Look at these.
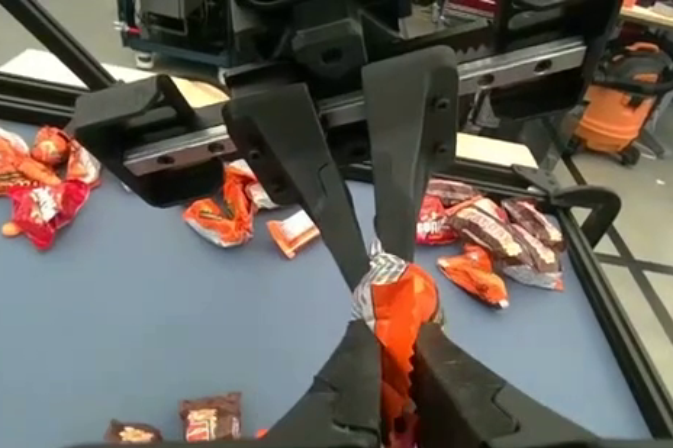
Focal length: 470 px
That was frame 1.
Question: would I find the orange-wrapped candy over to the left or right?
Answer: Right.

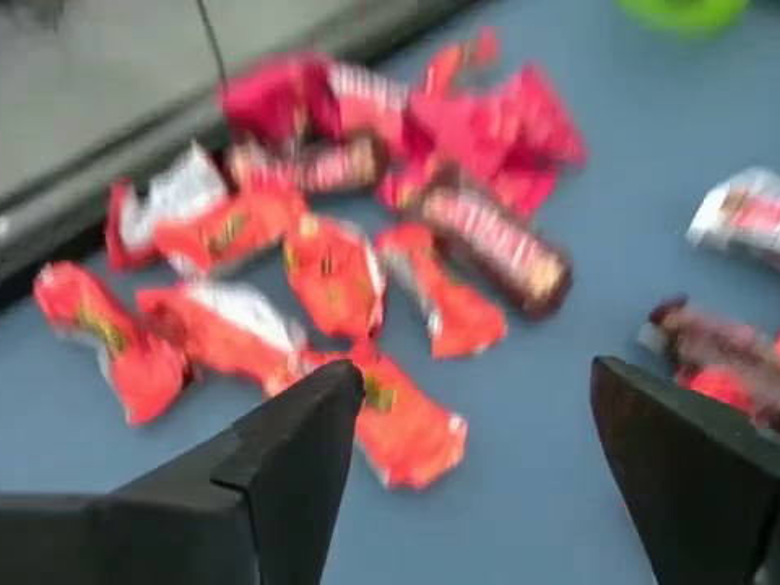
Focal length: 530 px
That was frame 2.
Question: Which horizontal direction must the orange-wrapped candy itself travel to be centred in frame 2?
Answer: Right.

